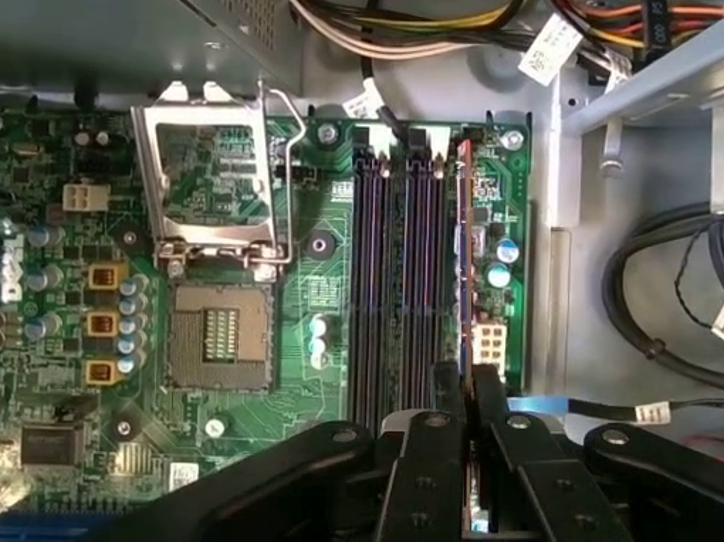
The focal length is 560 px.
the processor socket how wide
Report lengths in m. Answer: 0.039 m
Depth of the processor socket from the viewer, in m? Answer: 0.219 m
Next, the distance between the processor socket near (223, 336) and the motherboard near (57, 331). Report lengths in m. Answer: 0.067 m
